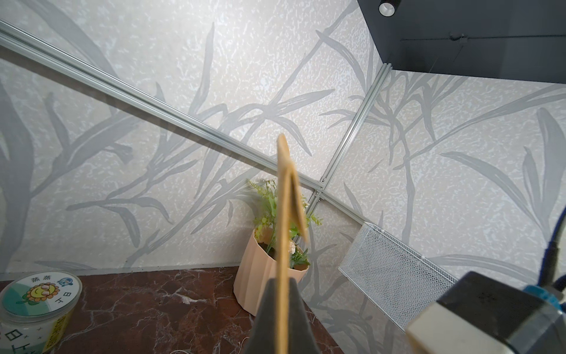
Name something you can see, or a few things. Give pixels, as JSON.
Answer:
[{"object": "file bag", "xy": [286, 199]}, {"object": "round tub", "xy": [37, 303]}]

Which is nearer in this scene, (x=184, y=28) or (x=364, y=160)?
(x=184, y=28)

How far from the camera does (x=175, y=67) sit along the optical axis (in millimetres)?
428

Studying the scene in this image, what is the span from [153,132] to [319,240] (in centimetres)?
71.8

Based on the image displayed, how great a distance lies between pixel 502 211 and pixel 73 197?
1.048 metres

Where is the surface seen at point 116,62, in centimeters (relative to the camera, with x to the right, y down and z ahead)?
(-30.9, -19.8, 36.9)

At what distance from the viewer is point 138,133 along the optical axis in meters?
0.432

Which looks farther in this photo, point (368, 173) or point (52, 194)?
point (368, 173)

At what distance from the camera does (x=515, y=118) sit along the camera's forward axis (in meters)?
0.574

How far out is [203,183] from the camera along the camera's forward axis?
0.575m

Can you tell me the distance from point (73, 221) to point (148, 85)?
313 millimetres

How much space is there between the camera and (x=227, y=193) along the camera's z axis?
0.640 m

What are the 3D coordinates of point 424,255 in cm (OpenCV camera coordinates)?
(45.3, 23.8, 63.0)

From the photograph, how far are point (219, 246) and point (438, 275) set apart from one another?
680 mm

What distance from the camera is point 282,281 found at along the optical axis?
77 millimetres

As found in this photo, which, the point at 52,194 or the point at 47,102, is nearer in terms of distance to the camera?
the point at 47,102

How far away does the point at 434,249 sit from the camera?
619 mm

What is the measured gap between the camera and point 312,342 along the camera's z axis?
0.197 feet
